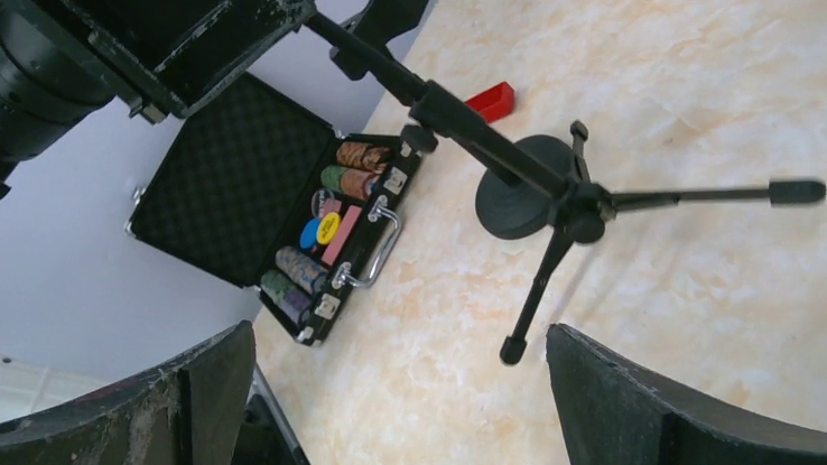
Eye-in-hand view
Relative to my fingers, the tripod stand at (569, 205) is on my right.
